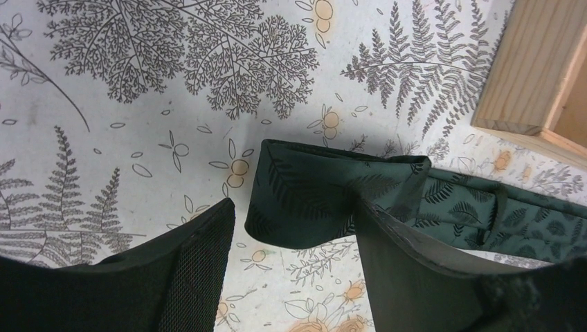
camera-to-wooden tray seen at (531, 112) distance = 19.6 cm
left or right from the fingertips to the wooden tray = Right
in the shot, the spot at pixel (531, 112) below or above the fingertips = Above
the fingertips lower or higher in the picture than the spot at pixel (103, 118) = Lower
